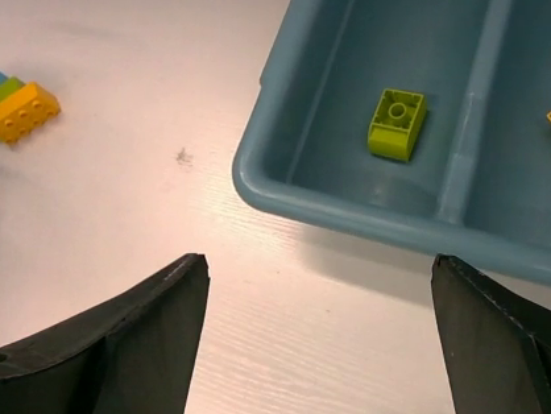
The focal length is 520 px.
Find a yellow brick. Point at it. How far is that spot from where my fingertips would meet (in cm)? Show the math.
Where the fingertips would meet: at (317, 265), depth ≈ 14.9 cm
Yellow brick: at (21, 112), depth ≈ 47.7 cm
Forward = object depth - fingertip depth = 47.7 - 14.9 = 32.8 cm
Right of the fingertips ≈ -27.4 cm
Down from the fingertips ≈ -9.5 cm
Distance = √(forward² + right² + down²) = √(32.8² + (-27.4)² + (-9.5)²) = 43.8 cm
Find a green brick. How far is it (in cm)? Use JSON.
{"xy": [7, 88], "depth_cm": 48.7}
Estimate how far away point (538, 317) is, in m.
0.094
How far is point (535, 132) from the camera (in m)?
0.375
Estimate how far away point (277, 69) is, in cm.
34.5
